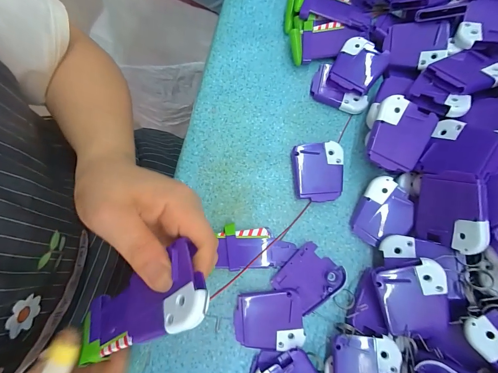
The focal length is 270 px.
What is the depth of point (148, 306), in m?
0.17
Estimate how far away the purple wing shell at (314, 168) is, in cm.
28.0
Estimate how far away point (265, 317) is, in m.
0.24
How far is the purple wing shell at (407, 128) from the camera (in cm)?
25.1
